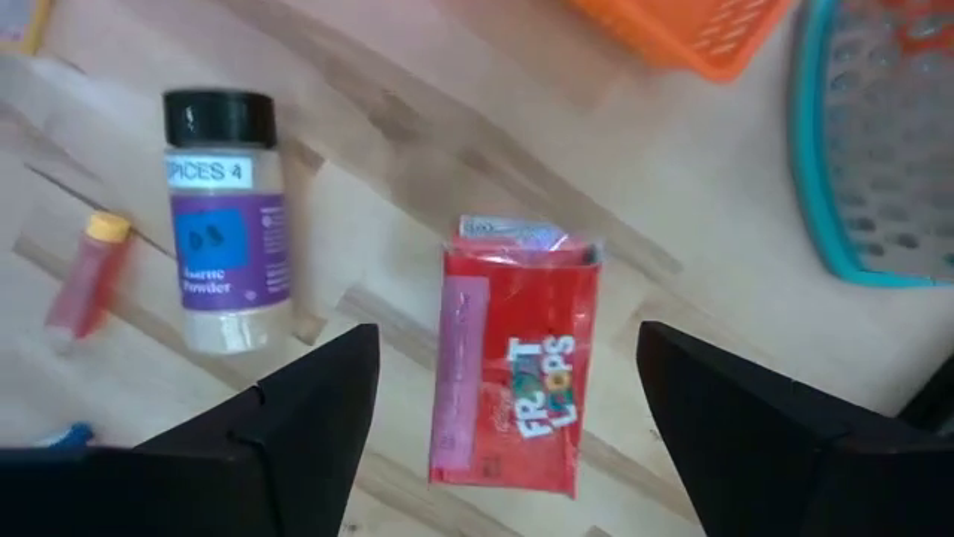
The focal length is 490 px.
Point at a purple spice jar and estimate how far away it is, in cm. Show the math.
Location: (221, 224)
Edges: (216, 88), (244, 352)
Size in pixels = sqrt((244 - 216)^2 + (352 - 88)^2) = 265 px
True size: about 11.0 cm
Depth = focal length * true size / size in pixels = 490 * 11.0 / 265 = 20.3 cm
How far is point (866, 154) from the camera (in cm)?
20.2
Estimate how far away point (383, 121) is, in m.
0.234
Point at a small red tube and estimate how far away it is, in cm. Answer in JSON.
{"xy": [82, 272], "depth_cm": 23.5}
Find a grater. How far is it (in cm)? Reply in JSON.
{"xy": [880, 149], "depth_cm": 19.6}
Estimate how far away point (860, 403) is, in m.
0.252
